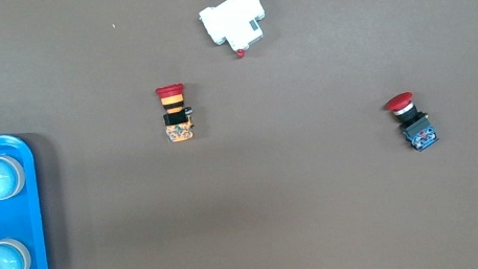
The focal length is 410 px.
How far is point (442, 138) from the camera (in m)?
0.580
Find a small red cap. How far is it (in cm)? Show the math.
Location: (399, 103)
Opposite edges: (388, 109), (411, 94)
Apparent size = sqrt((411 - 388)^2 + (109 - 94)^2) = 27 px
Physical size: about 3.6 cm
Depth = focal length * physical size / apparent size = 410 * 3.6 / 27 = 54.7 cm
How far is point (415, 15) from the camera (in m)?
0.554
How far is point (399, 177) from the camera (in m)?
0.589
